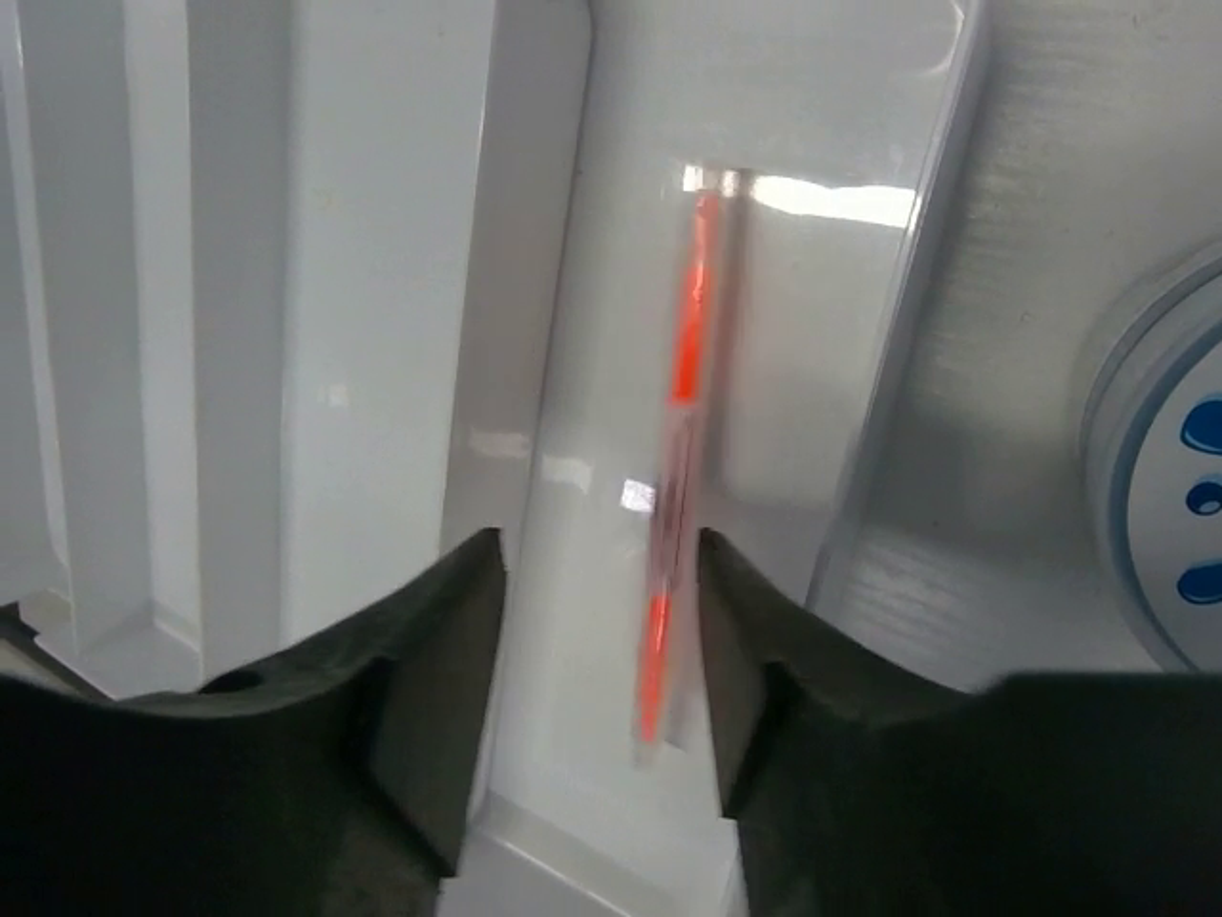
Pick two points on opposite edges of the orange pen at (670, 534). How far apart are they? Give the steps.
True size: about 14.9 cm
Edge pixels: (644, 743), (714, 188)
Size in the image = sqrt((714 - 644)^2 + (743 - 188)^2) = 559 px
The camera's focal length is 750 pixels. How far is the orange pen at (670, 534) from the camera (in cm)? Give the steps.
Distance = focal length * true size / size in the image = 750 * 14.9 / 559 = 20.0 cm
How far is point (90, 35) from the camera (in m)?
0.242
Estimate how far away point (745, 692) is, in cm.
8.8
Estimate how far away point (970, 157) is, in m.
0.146
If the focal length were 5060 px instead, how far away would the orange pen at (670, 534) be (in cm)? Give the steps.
Distance = focal length * true size / size in the image = 5060 * 14.9 / 559 = 134.9 cm
